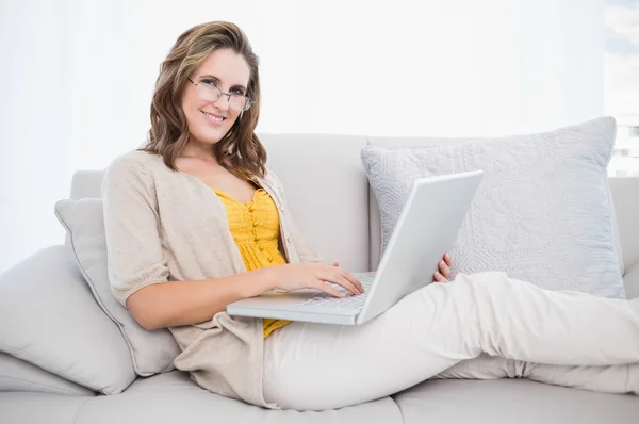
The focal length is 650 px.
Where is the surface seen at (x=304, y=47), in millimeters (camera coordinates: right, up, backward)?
(-81, 858, -3385)

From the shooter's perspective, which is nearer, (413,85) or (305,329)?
(305,329)

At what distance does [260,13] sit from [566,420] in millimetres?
2742

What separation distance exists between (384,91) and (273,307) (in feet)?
7.79

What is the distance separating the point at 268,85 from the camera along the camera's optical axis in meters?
3.39

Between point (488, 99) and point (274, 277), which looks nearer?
point (274, 277)

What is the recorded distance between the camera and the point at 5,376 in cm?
125

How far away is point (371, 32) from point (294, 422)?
2.56 m

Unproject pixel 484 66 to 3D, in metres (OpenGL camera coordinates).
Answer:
(0.86, 0.76, -3.38)

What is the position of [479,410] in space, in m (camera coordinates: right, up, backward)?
(0.29, -0.36, -1.19)

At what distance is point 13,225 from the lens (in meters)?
3.54

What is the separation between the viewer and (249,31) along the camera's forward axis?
11.0 ft

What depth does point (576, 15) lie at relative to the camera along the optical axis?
3355 mm

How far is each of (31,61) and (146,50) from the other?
25.3 inches

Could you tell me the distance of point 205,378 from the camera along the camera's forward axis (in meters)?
1.36

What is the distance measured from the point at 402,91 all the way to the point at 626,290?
188 cm

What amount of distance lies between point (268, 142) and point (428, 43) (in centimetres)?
169

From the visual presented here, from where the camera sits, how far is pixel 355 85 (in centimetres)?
338

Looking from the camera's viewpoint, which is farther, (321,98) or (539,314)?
(321,98)

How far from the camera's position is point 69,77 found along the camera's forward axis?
346 cm

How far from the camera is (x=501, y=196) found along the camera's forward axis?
5.61 feet
